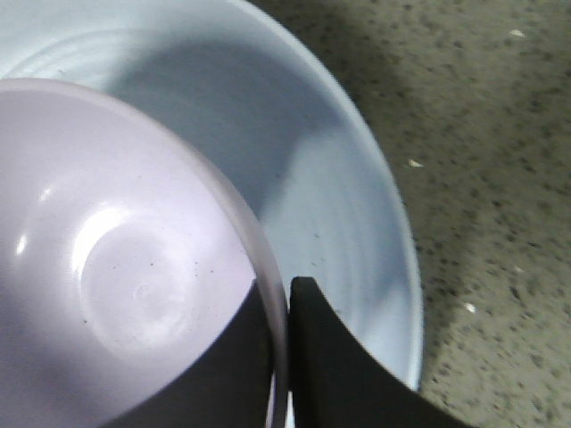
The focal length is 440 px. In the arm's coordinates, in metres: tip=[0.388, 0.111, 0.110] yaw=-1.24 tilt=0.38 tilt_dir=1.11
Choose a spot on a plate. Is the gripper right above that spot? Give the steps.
Plate: pixel (212, 69)
Going straight down, the gripper lands at: (311, 274)
Gap right in the picture ≈ -0.037 m
Gap up in the picture ≈ 0.071 m
Picture right, in the arm's axes = (cos(yaw), sin(yaw)) = (cos(-1.24), sin(-1.24)) = (0.325, -0.946)
Picture up, in the arm's axes = (-sin(yaw), cos(yaw)) = (0.946, 0.325)
Move = gap right × picture right + gap up × picture up = -0.037 × (0.325, -0.946) + 0.071 × (0.946, 0.325) = (0.055, 0.058) m
Goal = tip + move = (0.388, 0.111) + (0.055, 0.058) = (0.443, 0.169) m
Length of the move = √(0.055² + 0.058²) = 0.080 m
Lined up (within 0.02 m)? 0.080 ≥ 0.02, so no
